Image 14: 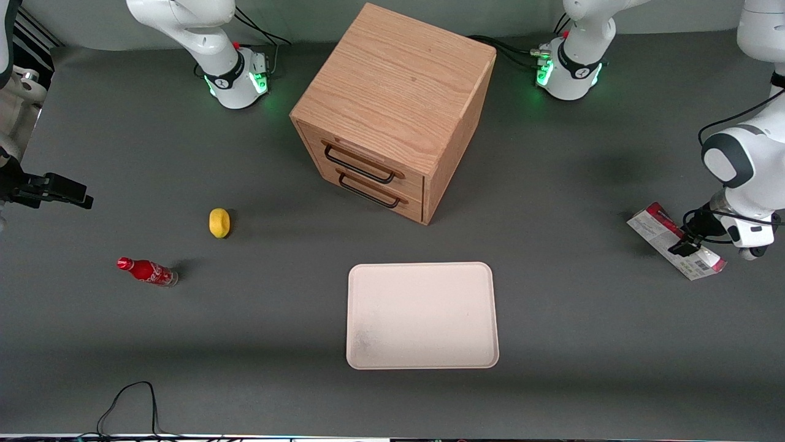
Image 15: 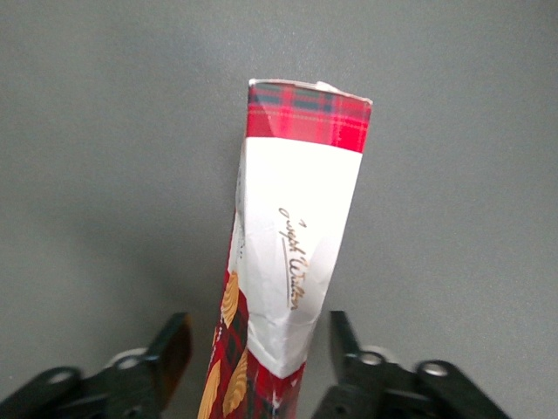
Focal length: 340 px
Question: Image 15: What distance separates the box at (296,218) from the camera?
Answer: about 11.0 cm

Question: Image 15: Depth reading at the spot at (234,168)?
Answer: about 20.8 cm

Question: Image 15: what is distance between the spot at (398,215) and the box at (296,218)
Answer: about 12.8 cm

